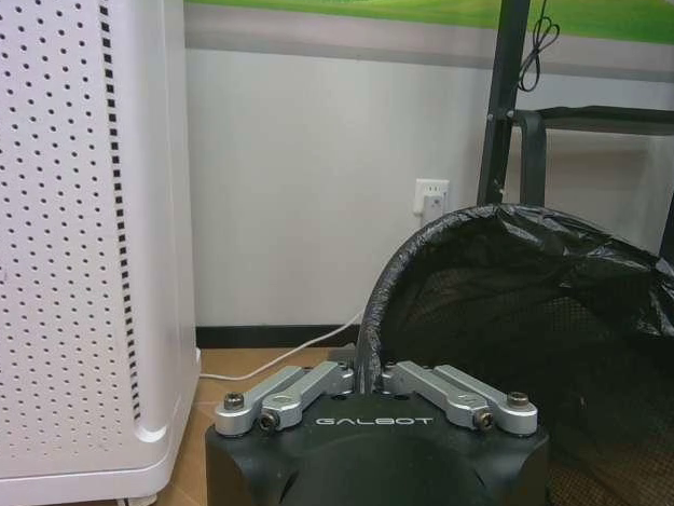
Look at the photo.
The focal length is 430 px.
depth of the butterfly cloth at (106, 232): no butterfly cloth in this image
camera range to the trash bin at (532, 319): 27.4 cm
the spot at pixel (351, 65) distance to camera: 94.6 cm
